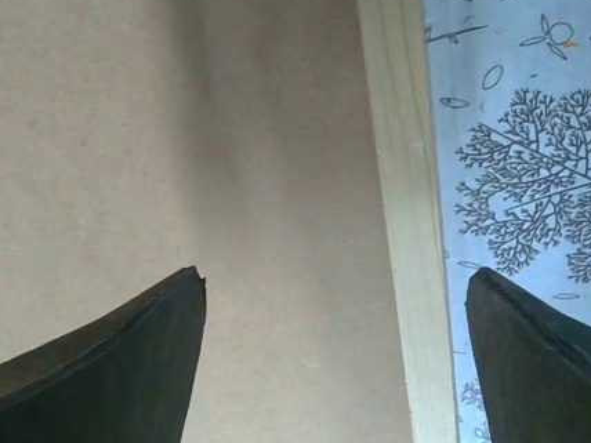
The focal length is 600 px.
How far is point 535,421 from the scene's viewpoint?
0.095 metres

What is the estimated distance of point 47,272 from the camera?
0.226 metres

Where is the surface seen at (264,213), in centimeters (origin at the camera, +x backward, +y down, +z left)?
(-19.3, -0.3, 1.0)

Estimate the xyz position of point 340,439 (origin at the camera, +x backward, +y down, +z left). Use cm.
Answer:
(-23.3, 8.5, -1.8)

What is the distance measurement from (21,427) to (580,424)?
0.225 ft

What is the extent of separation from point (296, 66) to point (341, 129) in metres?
0.022

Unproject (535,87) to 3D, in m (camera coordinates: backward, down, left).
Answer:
(-0.156, -0.036, -0.065)

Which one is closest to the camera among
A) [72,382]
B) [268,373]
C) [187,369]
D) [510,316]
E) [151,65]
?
[72,382]

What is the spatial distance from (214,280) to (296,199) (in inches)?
1.78

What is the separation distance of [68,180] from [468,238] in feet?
0.435

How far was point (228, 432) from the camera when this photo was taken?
24.5 cm

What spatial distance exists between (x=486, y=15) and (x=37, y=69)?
0.134 m

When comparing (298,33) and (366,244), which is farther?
(366,244)

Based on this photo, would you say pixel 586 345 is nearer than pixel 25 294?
Yes

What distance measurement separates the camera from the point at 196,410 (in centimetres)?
24.3

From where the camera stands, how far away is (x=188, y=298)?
0.447ft

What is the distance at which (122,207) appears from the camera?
0.673ft

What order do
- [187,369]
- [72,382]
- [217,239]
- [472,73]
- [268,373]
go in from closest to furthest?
[72,382] < [187,369] < [472,73] < [217,239] < [268,373]

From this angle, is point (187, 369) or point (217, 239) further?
point (217, 239)

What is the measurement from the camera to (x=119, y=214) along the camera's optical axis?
8.13 inches

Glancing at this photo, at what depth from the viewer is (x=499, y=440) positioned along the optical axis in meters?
0.118

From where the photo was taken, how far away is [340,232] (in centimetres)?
19.0

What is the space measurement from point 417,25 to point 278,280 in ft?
0.312
